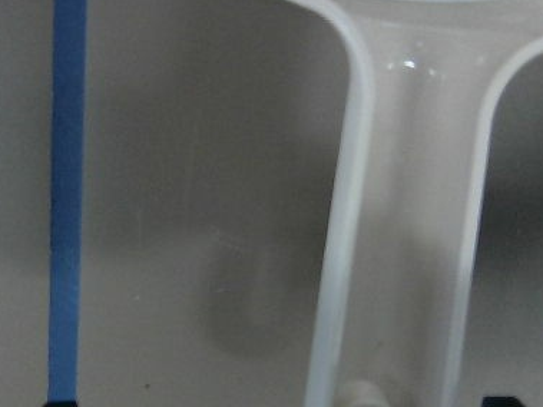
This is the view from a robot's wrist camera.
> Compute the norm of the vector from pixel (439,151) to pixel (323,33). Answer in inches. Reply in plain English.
About 2.0 inches, straight-line.
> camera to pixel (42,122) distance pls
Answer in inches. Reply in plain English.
Roughly 8.2 inches.
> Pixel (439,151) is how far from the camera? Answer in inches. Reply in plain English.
7.6 inches.
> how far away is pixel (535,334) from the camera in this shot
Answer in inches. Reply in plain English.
Pixel (535,334) sits about 9.3 inches away.
